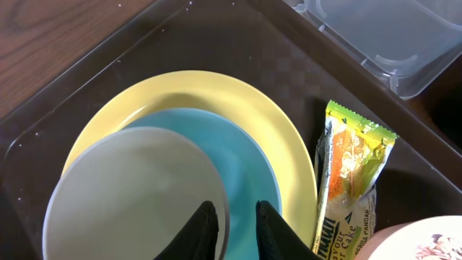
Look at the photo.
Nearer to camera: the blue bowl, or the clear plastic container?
The blue bowl.

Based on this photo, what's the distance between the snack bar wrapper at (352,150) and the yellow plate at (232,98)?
96mm.

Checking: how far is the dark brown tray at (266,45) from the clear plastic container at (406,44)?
114mm.

